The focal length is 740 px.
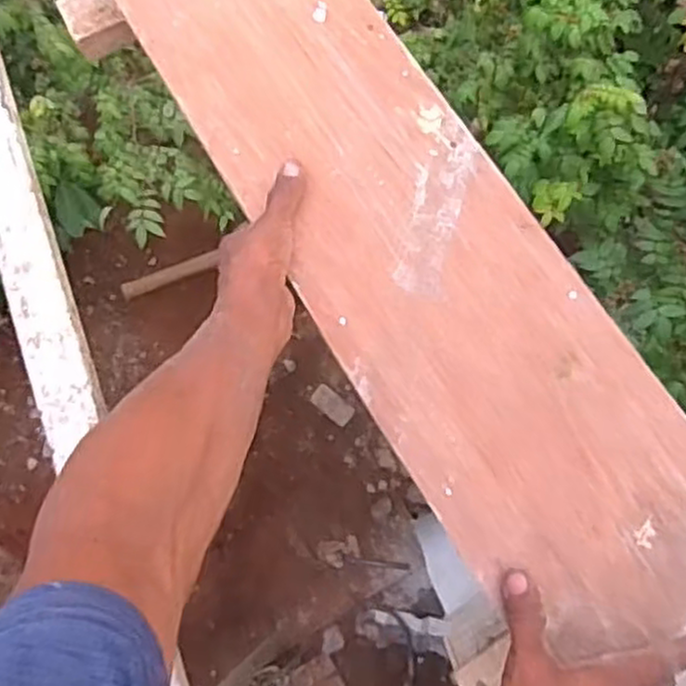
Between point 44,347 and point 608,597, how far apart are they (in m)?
0.40

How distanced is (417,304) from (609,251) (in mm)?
1336

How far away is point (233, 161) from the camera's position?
0.58 metres

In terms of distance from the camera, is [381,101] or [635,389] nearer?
[635,389]

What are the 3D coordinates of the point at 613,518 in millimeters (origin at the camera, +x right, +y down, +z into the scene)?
(177, 113, 475)

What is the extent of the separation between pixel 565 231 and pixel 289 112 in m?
1.31

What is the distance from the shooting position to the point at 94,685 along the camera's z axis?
23.2cm

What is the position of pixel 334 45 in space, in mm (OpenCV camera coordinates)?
(-5, -240, 589)

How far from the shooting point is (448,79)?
166.9 centimetres

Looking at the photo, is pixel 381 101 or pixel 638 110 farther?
pixel 638 110

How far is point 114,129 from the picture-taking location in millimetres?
1693

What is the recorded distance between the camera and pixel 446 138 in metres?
0.56

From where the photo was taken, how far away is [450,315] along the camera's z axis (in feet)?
1.70

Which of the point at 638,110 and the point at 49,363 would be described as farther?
the point at 638,110

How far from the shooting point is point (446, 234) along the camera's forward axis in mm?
538

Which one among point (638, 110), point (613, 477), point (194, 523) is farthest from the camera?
point (638, 110)

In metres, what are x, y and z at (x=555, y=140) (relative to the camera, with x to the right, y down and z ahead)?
(0.443, -0.421, 1.493)

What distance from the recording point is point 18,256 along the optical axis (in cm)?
51.3

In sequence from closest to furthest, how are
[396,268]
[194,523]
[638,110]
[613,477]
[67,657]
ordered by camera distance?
1. [67,657]
2. [194,523]
3. [613,477]
4. [396,268]
5. [638,110]

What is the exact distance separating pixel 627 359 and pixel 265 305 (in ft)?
0.81

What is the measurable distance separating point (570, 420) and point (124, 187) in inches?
54.74

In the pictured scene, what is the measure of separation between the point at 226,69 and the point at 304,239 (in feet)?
0.54

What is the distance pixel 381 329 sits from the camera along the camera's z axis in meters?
0.53
